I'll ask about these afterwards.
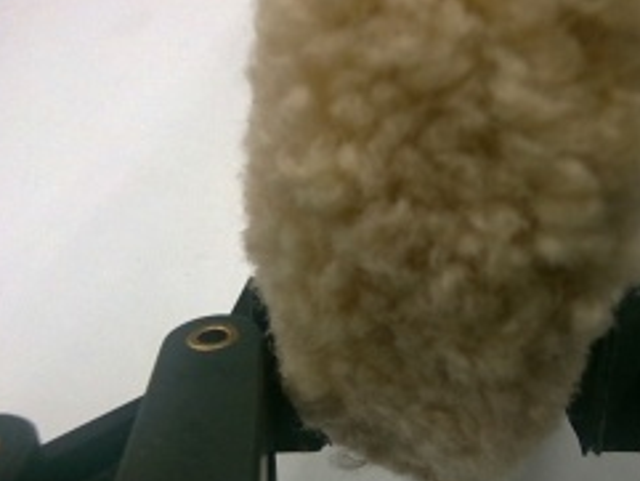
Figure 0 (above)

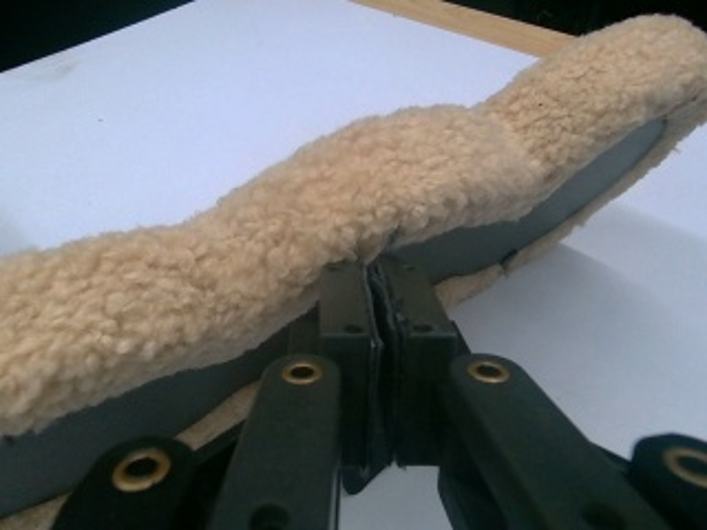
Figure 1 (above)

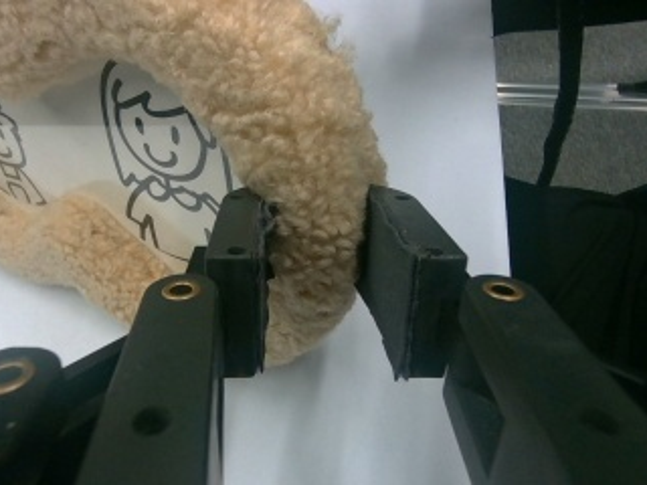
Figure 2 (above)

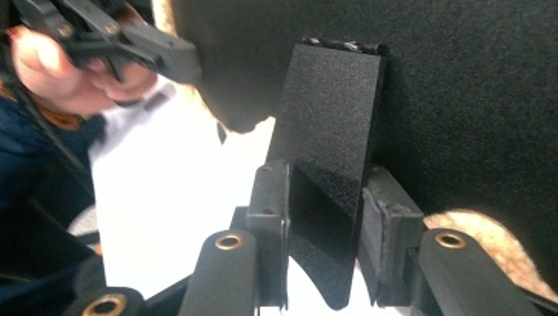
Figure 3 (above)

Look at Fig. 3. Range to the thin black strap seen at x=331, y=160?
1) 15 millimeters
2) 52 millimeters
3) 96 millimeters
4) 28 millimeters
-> 3)
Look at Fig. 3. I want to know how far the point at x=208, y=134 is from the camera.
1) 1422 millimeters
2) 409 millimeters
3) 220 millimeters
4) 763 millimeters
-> 3)
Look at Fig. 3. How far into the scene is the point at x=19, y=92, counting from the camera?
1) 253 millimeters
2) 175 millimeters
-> 1)
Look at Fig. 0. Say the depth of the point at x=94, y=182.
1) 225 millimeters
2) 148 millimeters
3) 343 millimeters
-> 1)
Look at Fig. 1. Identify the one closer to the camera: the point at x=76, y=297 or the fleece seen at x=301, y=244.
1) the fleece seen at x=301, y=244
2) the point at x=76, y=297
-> 2)
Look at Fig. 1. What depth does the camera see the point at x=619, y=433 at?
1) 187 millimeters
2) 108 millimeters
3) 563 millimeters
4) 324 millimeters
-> 1)
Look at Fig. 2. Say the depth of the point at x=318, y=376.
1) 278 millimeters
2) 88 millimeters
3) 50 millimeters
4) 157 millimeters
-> 4)
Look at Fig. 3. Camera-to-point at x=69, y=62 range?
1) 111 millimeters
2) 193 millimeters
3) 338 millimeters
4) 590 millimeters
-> 2)
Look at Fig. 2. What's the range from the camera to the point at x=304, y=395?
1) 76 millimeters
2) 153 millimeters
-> 2)
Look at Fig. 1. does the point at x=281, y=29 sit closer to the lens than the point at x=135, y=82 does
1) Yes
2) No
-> 2)
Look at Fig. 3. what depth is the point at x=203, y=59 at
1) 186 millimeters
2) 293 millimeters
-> 1)
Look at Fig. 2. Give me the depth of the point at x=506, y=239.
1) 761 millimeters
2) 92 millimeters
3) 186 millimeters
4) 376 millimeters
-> 3)
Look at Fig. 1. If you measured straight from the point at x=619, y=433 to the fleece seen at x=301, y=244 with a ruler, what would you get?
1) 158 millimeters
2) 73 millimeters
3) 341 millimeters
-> 1)
